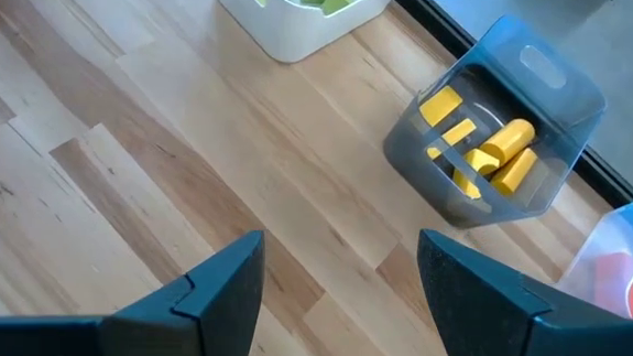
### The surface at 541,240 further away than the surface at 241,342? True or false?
true

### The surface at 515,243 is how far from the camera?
The surface at 515,243 sits about 364 millimeters away.

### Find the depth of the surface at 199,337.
Roughly 57 millimeters from the viewpoint.

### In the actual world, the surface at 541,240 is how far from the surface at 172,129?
Somewhere around 383 millimeters.

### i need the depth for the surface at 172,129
Roughly 310 millimeters.

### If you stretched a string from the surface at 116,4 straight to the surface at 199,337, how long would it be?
Estimated: 386 millimeters.

